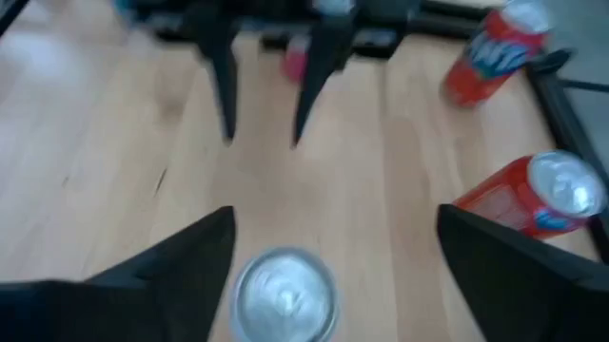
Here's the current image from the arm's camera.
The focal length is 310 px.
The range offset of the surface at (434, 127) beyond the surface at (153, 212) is 9.9 cm.
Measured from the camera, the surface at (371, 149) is 36.4 cm away.
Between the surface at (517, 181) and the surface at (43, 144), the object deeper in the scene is the surface at (43, 144).
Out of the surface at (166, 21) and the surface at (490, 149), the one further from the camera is the surface at (490, 149).
